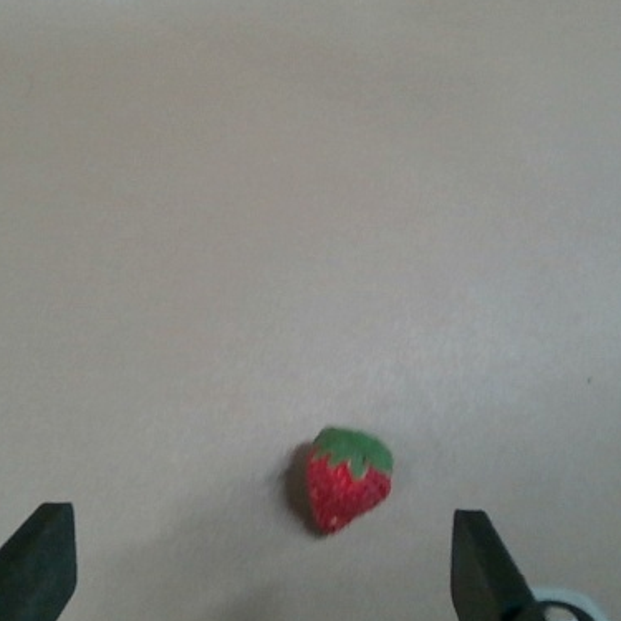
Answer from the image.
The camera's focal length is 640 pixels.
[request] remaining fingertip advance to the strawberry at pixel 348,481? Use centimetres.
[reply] Looks like 5.0 cm.
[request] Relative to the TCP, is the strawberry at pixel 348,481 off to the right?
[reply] yep
